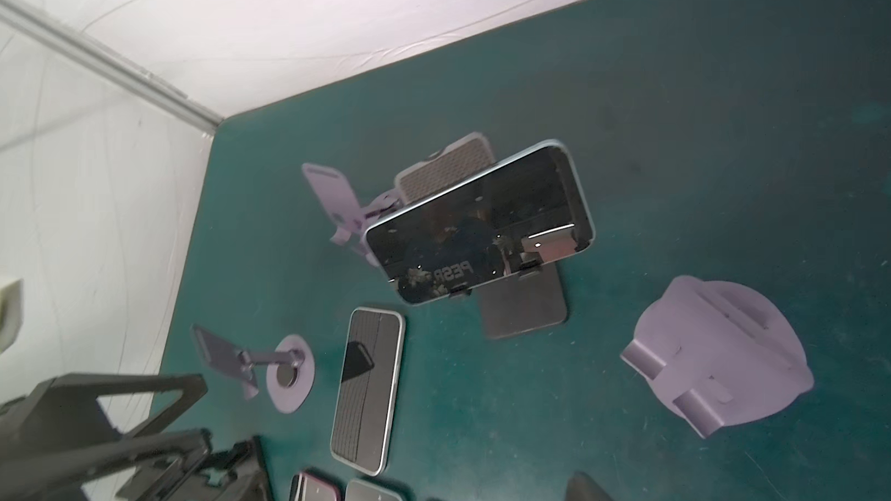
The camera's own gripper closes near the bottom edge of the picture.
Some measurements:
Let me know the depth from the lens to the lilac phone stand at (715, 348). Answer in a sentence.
The camera is separated from the lilac phone stand at (715, 348) by 0.172 m.
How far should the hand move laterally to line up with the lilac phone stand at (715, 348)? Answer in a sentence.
The arm's lateral step to align the jaws with the lilac phone stand at (715, 348) is 0.142 m right.
